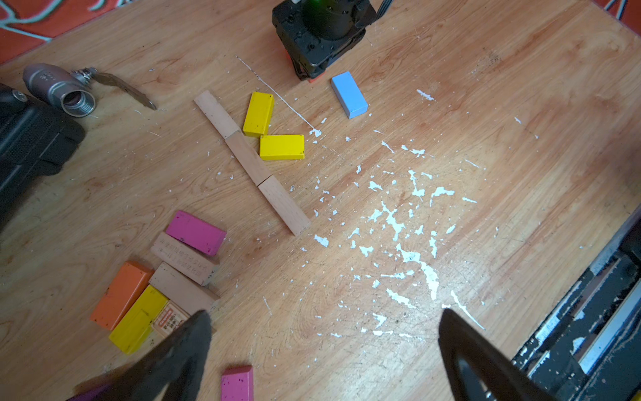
right or left: where does the blue block at (344,84) have to go to get to the yellow block at (132,330)? Answer in JSON.
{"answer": "left"}

Which horizontal direction in the frame leads the blue block at (344,84) to the magenta block at (188,229)? Answer in JSON.
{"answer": "left"}

Which side should the gripper move toward to decrease its distance from the orange block at (128,286)? Answer in JSON.
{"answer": "left"}

Where is the magenta block at (188,229) vertically in the frame compared to the blue block at (344,84), up or down? Answer in JSON.
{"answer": "down"}

